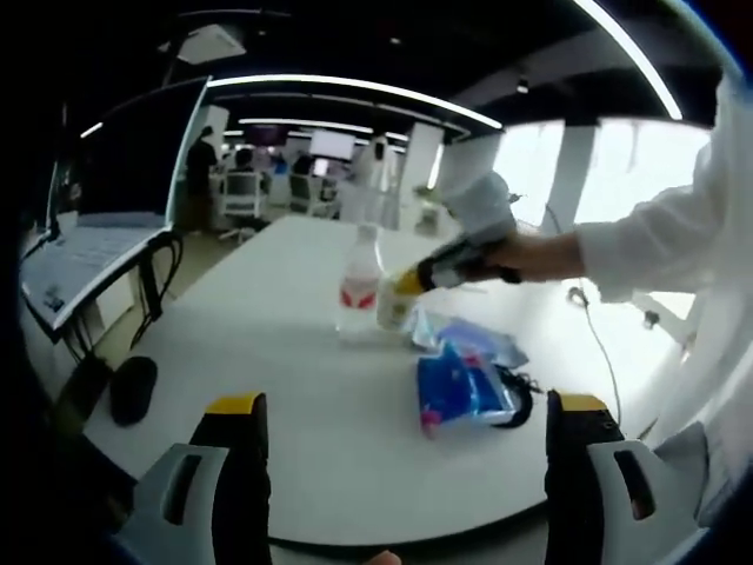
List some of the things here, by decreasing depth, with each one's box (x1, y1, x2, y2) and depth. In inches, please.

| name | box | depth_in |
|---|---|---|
| computer monitor | [312, 158, 329, 177] | 119.7 |
| white office chair | [289, 174, 338, 219] | 98.3 |
| white office chair | [219, 172, 266, 244] | 88.8 |
| clear plastic bottle | [336, 224, 384, 343] | 13.0 |
| blue plastic pouch | [418, 343, 514, 434] | 11.4 |

